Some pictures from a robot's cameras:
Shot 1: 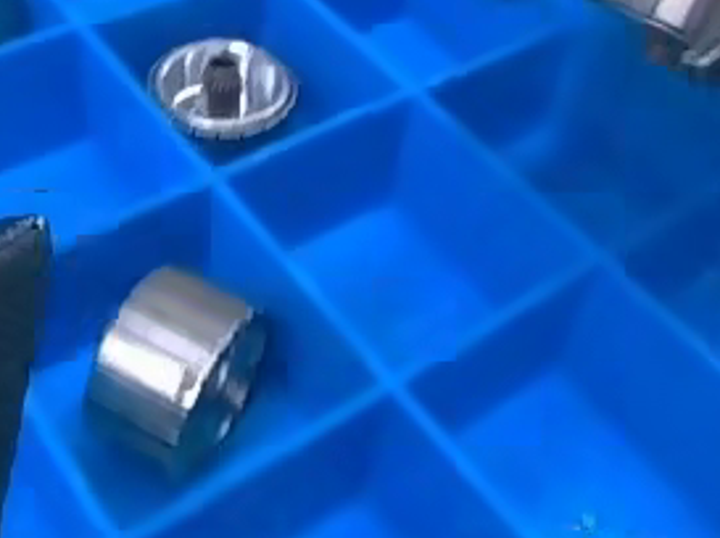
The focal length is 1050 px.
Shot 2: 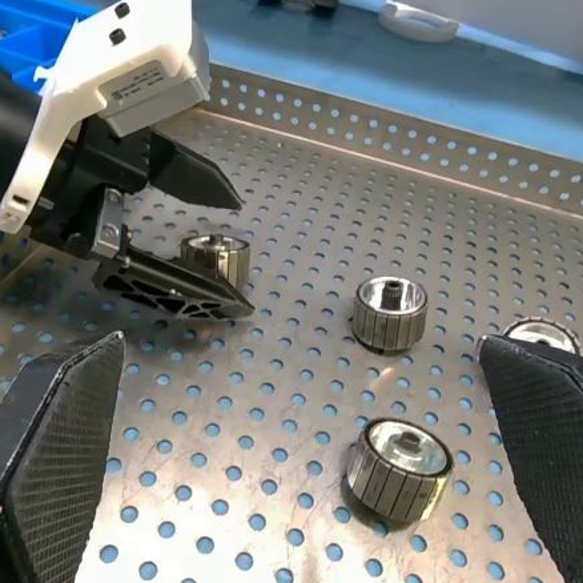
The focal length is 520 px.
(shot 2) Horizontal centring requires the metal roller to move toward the left.
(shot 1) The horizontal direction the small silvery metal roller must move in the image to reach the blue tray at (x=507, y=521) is right.
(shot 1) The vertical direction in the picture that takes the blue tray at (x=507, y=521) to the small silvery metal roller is up.
